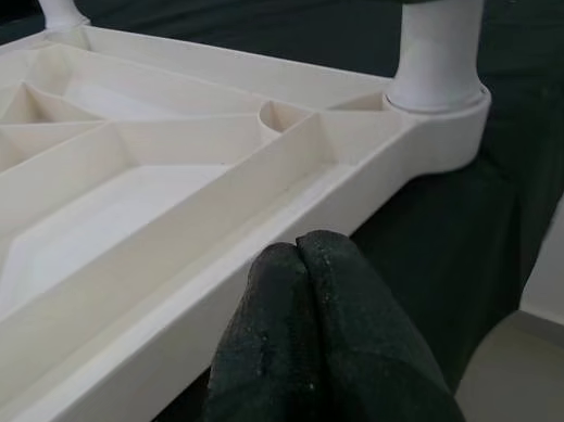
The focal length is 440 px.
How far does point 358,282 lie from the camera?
0.073 m

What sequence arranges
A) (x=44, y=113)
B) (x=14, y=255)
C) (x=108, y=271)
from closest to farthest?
(x=108, y=271) → (x=14, y=255) → (x=44, y=113)

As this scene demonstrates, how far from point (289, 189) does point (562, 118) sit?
0.206 metres

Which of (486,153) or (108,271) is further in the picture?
(486,153)

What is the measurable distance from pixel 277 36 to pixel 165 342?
418mm

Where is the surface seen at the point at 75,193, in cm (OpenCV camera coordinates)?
(-11.6, -1.0, 24.3)

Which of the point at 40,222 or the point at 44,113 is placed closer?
the point at 40,222

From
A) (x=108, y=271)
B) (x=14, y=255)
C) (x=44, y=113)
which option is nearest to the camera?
(x=108, y=271)

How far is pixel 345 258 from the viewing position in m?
0.081

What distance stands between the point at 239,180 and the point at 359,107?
0.287ft

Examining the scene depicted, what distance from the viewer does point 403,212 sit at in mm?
211

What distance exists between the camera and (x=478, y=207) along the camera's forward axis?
220 millimetres

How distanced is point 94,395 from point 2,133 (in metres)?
0.204

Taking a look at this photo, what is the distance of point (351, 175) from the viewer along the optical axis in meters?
0.185

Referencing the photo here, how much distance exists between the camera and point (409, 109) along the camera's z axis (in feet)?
0.720

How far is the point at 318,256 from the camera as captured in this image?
0.082m

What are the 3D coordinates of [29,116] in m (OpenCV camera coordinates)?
(-0.191, -0.072, 0.326)

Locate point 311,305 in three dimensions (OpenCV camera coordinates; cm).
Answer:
(0.5, 1.5, 7.1)

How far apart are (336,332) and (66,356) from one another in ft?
0.412

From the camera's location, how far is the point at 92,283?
15.4 centimetres

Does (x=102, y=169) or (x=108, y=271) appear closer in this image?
(x=108, y=271)

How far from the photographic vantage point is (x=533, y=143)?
264mm

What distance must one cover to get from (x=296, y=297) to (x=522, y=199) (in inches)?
8.54
